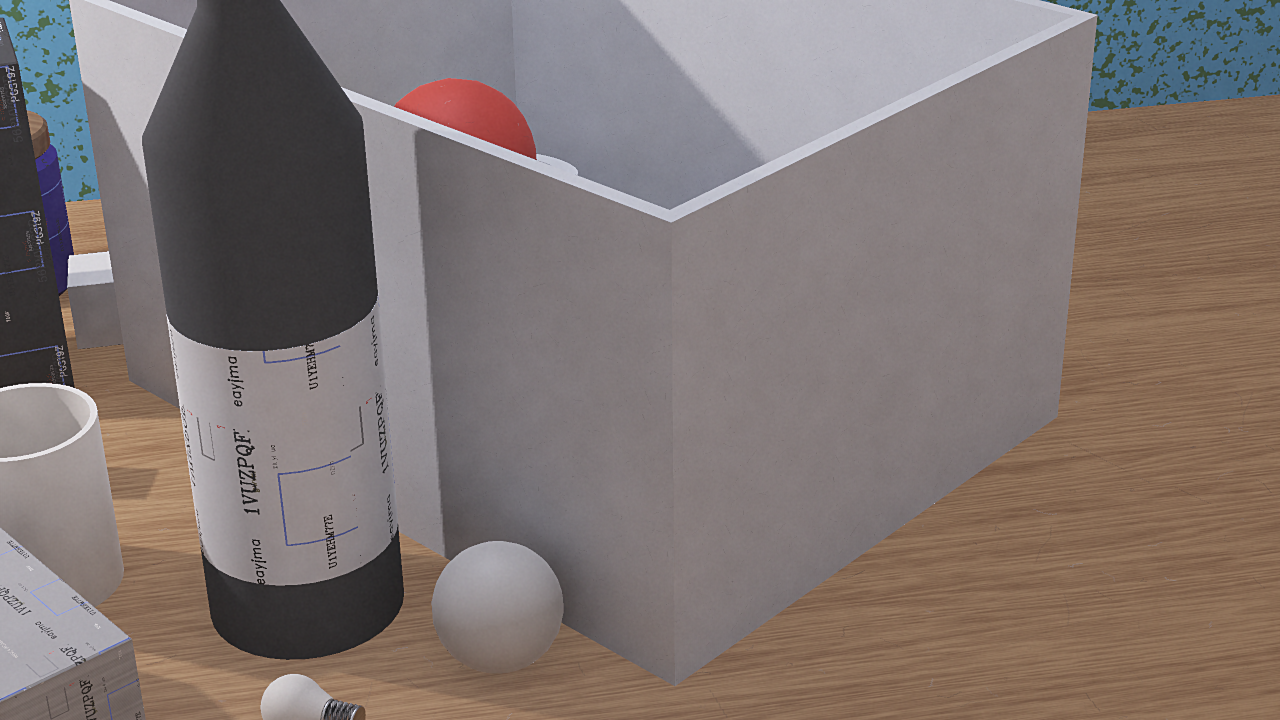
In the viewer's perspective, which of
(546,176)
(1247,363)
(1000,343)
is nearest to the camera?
(546,176)

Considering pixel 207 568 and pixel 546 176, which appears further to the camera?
pixel 207 568

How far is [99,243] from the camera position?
1.265 metres

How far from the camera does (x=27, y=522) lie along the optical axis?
89.5 centimetres

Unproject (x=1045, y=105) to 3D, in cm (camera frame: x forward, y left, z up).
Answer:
(95.0, -18.9, 11.9)

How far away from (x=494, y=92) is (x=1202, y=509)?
40.5 cm

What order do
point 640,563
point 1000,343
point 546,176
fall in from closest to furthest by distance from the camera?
point 546,176 < point 640,563 < point 1000,343

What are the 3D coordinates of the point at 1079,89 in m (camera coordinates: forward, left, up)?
(0.970, -0.209, 0.129)

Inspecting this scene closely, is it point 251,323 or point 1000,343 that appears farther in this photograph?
point 1000,343

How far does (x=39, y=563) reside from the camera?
2.767ft

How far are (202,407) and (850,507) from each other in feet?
0.974

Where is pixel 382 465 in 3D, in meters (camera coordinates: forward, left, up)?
(0.883, 0.111, -0.046)

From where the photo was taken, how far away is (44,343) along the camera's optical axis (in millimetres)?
1080

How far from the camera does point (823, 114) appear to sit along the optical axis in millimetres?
1089

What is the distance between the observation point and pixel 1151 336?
1.141 m

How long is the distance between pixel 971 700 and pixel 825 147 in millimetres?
242

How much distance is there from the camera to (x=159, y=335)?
1.072 metres

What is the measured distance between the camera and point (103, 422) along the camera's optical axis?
3.529 ft

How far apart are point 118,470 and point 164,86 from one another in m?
0.293

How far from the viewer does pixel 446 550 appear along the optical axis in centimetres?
95.9

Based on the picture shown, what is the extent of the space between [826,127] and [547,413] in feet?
0.995

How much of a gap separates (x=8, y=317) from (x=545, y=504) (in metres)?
0.348
